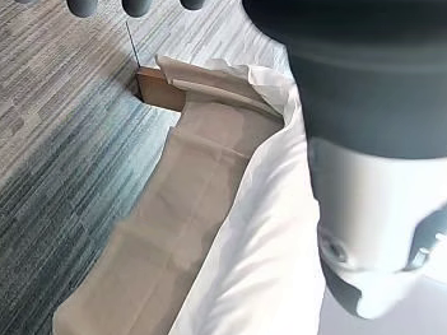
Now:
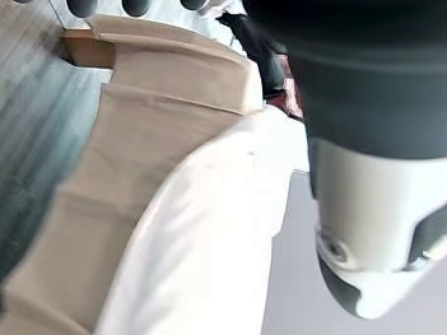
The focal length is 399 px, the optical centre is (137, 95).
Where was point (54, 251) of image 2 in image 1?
[102, 285]
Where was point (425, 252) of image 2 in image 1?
on the gripper
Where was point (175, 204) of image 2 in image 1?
[231, 264]
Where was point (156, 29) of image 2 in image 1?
[225, 81]
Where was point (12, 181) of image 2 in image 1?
[67, 203]
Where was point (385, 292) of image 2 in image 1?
on the gripper
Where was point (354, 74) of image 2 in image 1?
on the gripper
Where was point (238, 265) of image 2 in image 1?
out of view
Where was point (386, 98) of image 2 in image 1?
on the gripper
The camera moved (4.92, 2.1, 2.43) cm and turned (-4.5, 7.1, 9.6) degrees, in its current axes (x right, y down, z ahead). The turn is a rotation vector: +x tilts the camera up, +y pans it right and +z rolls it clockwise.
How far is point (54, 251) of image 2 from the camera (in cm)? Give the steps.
Same point in image 1: (102, 285)
Lens distortion: small
With the camera's turn undone = (102, 285) rotated by (4.5, -7.1, -9.6) degrees = (83, 257)
Shift in x = 83 - 54 = 29 px
Pixels from centre = 83 - 137 = -54 px
Depth = (focal length * move right - pixels from centre * move ahead) / shift = (399 * 4.92 - (-54) * 2.43) / 29 = (1963.08 - (-131.22)) / 29 = 2094.3 / 29 = 72.2 cm
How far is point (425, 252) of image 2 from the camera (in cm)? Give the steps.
Same point in image 1: it moves with the camera, so can't triangulate
Depth by eye: about 10.2 cm
